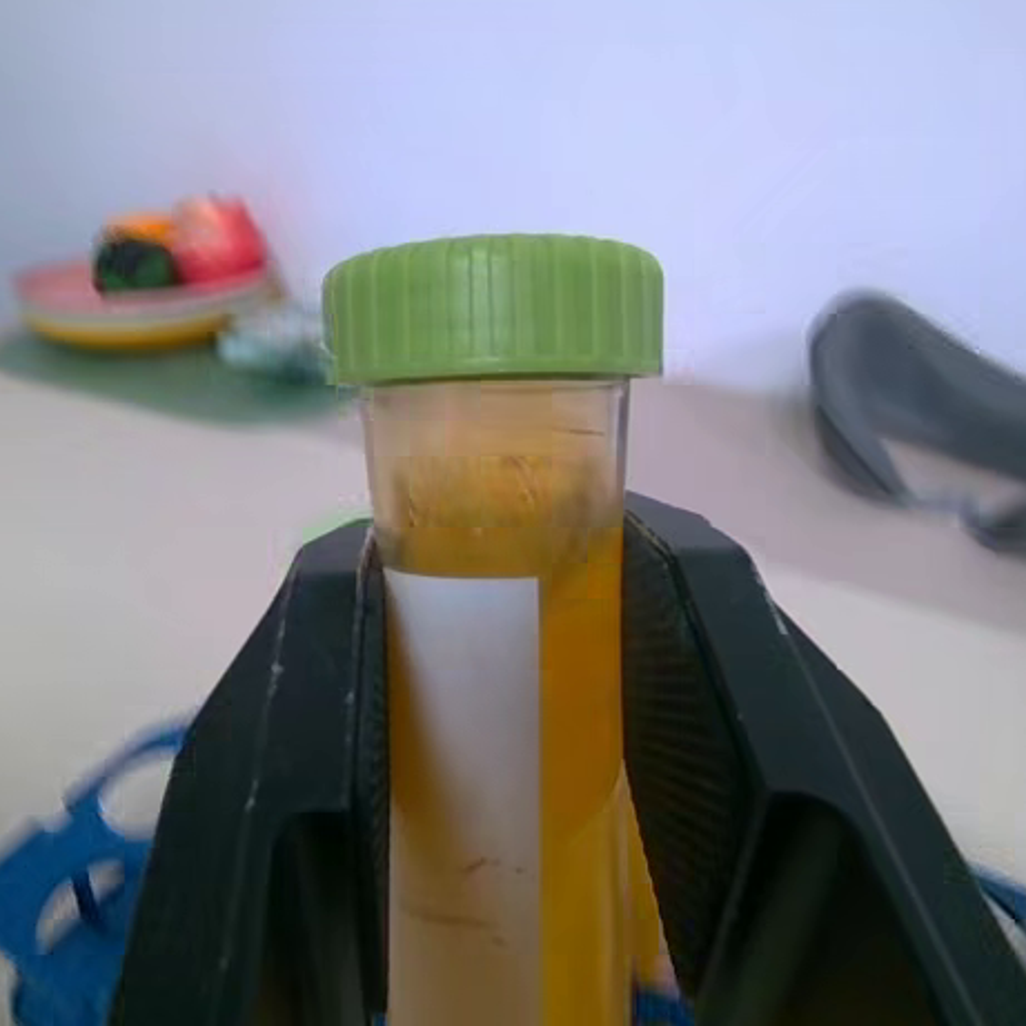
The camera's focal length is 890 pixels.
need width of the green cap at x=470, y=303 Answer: Measured across, the green cap at x=470, y=303 comes to 1.1cm.
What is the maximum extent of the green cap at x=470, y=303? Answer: Taking its longest dimension, the green cap at x=470, y=303 measures about 3.0cm.
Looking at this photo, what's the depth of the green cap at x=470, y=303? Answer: The green cap at x=470, y=303 sits 7.2cm from the camera.
